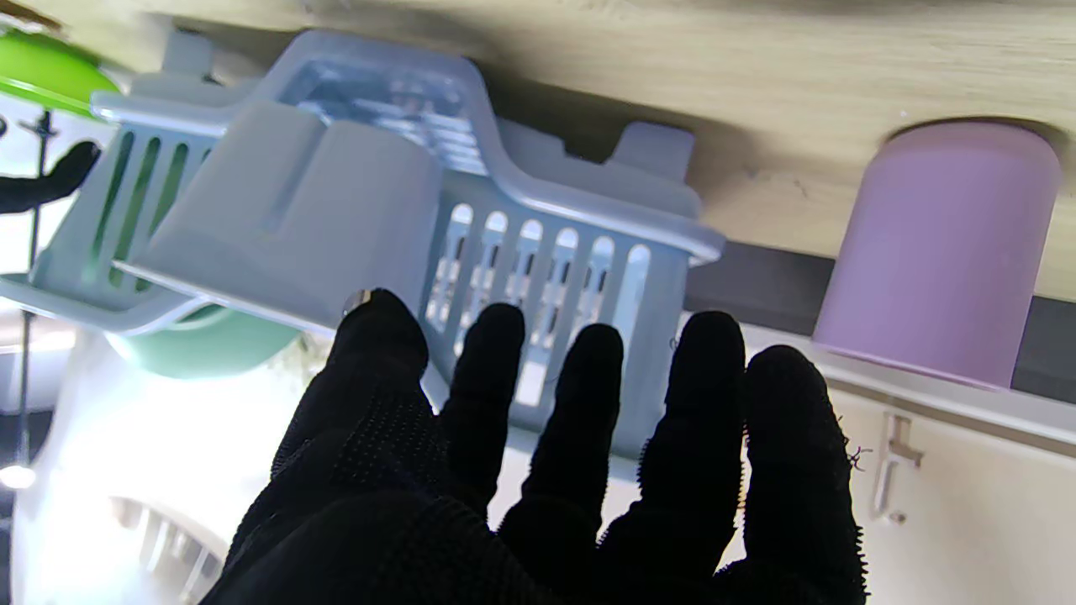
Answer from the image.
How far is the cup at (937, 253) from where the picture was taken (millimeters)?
180 millimeters
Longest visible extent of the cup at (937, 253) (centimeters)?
10.6 centimeters
